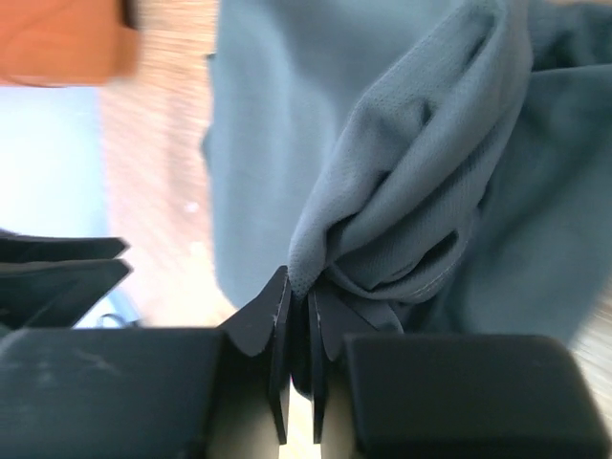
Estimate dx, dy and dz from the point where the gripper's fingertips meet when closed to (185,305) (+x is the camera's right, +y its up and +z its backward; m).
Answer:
(-0.139, -0.072, -0.288)

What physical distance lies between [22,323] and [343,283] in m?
0.252

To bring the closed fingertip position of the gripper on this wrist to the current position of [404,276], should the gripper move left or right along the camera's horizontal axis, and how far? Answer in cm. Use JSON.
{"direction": "right", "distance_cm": 3.8}

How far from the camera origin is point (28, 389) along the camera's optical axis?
32mm

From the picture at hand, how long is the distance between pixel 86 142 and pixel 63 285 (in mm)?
479

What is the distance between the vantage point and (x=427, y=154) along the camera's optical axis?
4.34 inches

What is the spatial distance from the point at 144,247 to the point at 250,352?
50.3cm

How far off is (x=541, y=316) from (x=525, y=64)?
92 millimetres

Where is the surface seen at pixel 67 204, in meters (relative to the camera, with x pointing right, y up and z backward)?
(-0.437, 0.045, -0.675)

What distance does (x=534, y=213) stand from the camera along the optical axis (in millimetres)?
138

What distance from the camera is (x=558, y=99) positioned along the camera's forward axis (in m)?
0.125

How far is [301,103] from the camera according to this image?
0.182 metres

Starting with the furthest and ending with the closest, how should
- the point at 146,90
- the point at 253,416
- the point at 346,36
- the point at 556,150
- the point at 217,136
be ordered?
the point at 146,90 > the point at 217,136 > the point at 346,36 > the point at 556,150 > the point at 253,416

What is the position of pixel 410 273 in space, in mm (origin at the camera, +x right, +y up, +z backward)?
(37, -16, -136)

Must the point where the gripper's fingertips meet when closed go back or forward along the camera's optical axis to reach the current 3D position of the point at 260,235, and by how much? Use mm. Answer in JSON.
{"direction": "forward", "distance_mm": 82}

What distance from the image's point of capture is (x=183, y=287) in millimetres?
434

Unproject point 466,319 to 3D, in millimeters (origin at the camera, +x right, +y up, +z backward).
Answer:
(70, -40, -164)

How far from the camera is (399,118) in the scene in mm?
114

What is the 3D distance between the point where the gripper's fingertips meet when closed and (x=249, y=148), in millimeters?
102

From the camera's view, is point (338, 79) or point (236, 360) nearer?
point (236, 360)

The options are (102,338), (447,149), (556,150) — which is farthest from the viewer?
(556,150)

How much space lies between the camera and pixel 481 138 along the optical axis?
0.112 m

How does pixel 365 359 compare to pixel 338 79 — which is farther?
pixel 338 79

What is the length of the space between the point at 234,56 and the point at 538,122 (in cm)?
15.3

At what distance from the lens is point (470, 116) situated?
10.5cm

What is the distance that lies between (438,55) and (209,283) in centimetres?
31.7

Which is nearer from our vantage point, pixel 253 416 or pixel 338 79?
pixel 253 416
